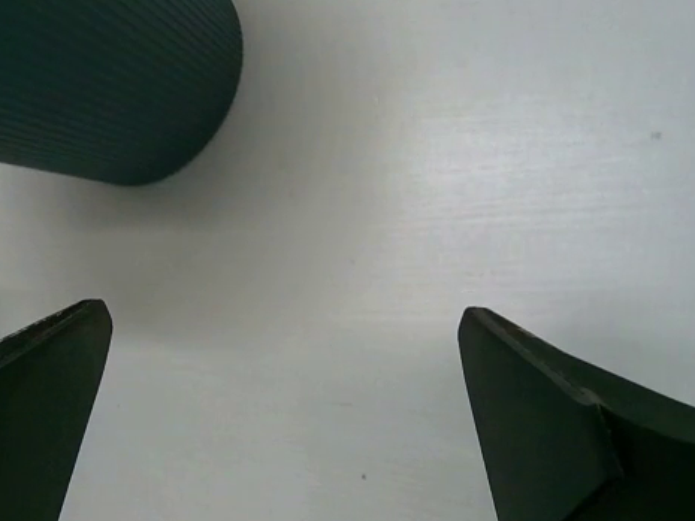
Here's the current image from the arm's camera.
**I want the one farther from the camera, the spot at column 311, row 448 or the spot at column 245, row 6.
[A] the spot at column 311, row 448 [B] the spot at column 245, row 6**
B

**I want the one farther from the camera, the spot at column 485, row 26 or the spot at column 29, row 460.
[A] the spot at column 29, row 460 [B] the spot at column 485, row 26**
B

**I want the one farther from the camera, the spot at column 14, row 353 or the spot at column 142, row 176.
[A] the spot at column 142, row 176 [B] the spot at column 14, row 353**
A

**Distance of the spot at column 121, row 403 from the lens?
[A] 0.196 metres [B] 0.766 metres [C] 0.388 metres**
C

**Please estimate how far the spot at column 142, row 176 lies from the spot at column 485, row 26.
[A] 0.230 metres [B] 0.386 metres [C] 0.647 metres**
A

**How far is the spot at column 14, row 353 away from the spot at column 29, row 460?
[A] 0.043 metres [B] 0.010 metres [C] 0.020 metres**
C

